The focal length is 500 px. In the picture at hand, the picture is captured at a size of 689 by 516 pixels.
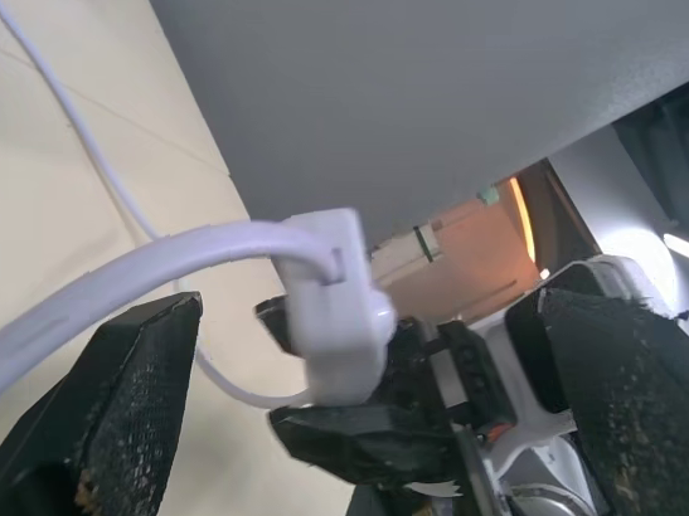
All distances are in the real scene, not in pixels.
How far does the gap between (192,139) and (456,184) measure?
445mm

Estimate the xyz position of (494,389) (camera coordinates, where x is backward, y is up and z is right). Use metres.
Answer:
(-0.167, -0.044, 0.050)

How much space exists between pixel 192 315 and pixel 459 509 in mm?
116

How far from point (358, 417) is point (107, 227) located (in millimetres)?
234

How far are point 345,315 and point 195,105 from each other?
0.601 m

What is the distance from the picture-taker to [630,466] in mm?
73

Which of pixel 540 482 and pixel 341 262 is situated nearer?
pixel 341 262

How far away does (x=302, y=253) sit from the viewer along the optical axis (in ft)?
0.296

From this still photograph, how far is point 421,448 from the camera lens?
0.485ft

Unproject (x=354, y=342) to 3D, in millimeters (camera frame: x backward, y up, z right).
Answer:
(-95, -16, 2)

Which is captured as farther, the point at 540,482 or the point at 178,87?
the point at 178,87

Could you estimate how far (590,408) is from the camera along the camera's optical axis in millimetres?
83

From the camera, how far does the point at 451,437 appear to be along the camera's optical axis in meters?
0.156

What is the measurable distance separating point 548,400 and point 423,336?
45mm

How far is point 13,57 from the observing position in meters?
0.290

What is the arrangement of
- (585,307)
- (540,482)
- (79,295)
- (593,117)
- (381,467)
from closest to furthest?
(79,295) → (585,307) → (381,467) → (540,482) → (593,117)

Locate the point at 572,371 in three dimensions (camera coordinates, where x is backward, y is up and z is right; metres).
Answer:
(-0.089, -0.020, 0.041)

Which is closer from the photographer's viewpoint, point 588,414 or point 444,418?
point 588,414

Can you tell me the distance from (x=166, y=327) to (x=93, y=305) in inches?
0.72

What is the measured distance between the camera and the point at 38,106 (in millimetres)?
291

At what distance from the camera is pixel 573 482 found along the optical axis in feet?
0.777

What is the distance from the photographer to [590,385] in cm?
8.3

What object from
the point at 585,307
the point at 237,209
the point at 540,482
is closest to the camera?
the point at 585,307
